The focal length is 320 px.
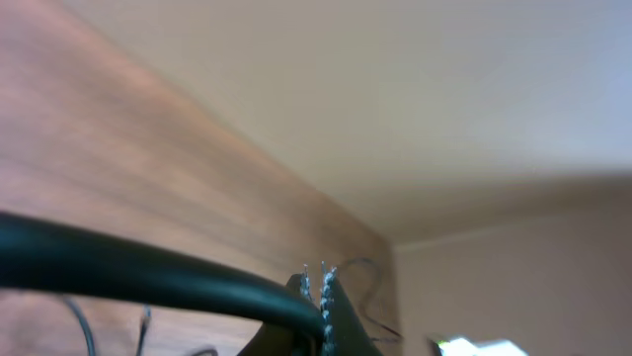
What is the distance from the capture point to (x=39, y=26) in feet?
1.38

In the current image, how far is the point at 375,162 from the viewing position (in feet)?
2.38

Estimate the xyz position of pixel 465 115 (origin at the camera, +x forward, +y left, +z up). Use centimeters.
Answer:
(59.2, -27.7, 11.8)

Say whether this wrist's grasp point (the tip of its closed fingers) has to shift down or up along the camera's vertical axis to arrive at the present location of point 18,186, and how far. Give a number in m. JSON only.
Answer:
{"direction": "up", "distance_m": 0.025}

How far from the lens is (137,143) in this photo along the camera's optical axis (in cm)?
48.1

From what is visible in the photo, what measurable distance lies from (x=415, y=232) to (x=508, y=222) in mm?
263

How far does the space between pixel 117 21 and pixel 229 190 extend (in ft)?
1.03

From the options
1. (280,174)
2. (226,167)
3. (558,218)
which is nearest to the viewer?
(226,167)

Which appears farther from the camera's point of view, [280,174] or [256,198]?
[280,174]

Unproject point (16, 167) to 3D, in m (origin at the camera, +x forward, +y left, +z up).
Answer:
(0.356, 0.338, 0.013)

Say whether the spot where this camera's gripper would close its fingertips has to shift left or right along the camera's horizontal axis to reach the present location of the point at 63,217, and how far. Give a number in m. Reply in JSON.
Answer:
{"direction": "left", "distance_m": 0.301}

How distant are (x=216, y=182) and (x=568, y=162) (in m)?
0.74

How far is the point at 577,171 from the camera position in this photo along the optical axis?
28.08 inches

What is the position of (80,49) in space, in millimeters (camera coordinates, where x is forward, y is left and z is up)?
(454, 339, 185)

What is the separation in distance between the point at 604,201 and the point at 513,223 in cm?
20.9

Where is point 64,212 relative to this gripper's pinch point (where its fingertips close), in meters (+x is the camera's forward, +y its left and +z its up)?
(0.284, 0.301, -0.006)

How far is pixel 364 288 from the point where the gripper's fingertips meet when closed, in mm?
839

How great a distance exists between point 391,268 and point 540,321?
41.2cm

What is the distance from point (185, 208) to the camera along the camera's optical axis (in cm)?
51.2

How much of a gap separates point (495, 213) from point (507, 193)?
0.11 m

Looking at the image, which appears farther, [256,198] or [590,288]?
[590,288]

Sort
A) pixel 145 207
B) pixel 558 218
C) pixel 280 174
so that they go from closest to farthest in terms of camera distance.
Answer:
pixel 145 207 < pixel 280 174 < pixel 558 218

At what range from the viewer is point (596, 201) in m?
0.80

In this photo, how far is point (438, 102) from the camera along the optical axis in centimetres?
56.8

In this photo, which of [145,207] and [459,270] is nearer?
[145,207]

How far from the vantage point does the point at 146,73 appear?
1.742 ft

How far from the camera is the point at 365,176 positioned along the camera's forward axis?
77.2 centimetres
